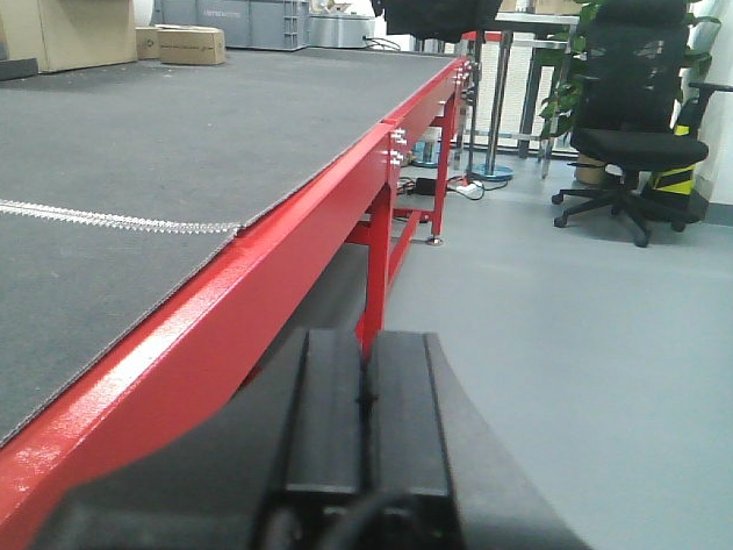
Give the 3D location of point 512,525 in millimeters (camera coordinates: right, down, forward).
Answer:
(17, 29, 69)

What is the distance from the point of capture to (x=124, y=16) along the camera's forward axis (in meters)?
1.732

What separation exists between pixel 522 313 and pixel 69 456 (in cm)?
198.6

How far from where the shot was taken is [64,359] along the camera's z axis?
0.347 m

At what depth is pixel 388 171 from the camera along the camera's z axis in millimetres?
1065

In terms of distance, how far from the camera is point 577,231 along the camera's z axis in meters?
2.949

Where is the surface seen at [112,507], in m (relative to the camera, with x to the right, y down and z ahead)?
(-0.027, 0.025, 0.063)

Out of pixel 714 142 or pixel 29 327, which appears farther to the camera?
pixel 714 142

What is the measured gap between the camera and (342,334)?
11.5 centimetres

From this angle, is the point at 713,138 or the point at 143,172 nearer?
the point at 143,172

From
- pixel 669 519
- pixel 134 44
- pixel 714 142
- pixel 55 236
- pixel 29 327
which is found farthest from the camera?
pixel 714 142

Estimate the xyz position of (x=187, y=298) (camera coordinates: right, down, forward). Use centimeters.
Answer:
(-13.4, 1.7, 42.9)

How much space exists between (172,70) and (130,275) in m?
1.410

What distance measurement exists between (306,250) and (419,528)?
55.7 centimetres

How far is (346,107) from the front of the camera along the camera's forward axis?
1.190m

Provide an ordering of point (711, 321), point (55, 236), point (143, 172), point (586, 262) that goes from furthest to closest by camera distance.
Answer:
point (586, 262), point (711, 321), point (143, 172), point (55, 236)

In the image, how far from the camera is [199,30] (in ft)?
5.871

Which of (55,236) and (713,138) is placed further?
(713,138)

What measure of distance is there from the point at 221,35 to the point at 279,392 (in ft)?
6.407

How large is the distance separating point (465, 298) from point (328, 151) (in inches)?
58.04

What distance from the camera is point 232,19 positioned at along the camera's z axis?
2429 mm

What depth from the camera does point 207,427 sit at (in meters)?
0.085

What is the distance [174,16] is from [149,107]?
1.648 m
